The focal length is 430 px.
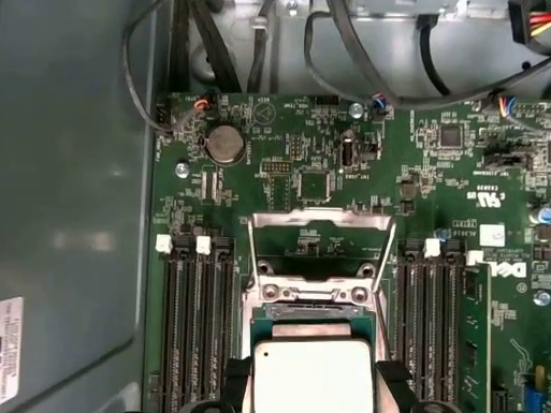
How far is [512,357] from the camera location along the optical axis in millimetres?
219

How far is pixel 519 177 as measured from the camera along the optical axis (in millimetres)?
225

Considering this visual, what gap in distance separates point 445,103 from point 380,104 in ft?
0.127

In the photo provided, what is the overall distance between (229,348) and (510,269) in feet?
0.512

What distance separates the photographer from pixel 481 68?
24.4 centimetres

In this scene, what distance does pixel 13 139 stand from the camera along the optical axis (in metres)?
0.125

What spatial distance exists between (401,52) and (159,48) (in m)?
0.139

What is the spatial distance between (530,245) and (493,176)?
42 millimetres

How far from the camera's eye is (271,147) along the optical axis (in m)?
0.235

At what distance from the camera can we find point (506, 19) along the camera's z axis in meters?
0.247

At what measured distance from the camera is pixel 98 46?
177 millimetres

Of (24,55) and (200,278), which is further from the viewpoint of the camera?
(200,278)

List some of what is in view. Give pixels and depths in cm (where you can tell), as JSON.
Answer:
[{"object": "green board", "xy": [300, 150], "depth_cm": 23.3}, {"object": "cpu cover", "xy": [320, 219]}]

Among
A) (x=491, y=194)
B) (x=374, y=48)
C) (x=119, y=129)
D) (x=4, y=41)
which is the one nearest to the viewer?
(x=4, y=41)

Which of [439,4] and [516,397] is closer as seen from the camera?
[439,4]

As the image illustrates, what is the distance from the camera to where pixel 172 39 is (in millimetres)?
258

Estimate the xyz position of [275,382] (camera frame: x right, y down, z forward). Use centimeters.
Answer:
(0.0, 6.1, 14.6)

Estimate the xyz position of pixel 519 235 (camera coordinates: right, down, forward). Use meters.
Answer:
(0.131, 0.016, 0.223)
